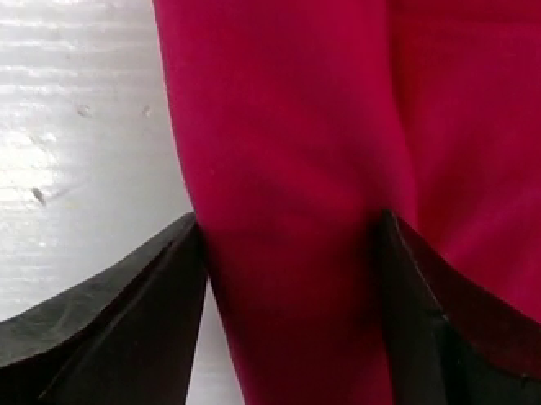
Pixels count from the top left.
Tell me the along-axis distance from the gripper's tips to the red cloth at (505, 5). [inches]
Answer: 1.4 in
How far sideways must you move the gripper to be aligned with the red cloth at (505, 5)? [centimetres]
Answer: right: 4.7 cm
